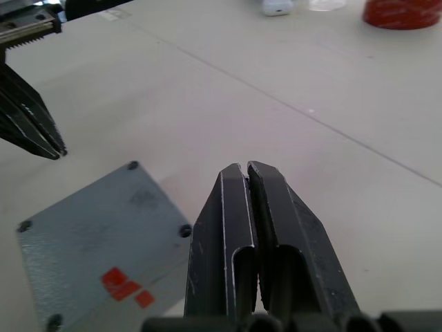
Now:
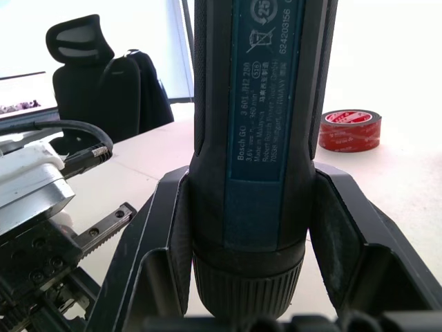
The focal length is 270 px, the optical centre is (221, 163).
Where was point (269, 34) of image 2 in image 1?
out of view
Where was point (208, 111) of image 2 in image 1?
moved
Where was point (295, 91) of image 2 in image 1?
moved
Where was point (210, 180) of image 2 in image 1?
moved
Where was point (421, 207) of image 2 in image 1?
out of view
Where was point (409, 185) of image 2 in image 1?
out of view
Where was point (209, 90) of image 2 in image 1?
out of view
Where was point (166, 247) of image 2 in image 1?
on the gripper
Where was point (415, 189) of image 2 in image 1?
out of view
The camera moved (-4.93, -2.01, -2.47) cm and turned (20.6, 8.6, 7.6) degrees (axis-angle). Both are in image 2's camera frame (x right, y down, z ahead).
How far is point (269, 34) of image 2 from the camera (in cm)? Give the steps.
Match in image 1: out of view, so can't triangulate
Estimated depth ~ 6.1 cm
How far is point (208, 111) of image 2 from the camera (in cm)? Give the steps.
Match in image 1: it moved, so can't triangulate
Estimated depth ~ 6.9 cm
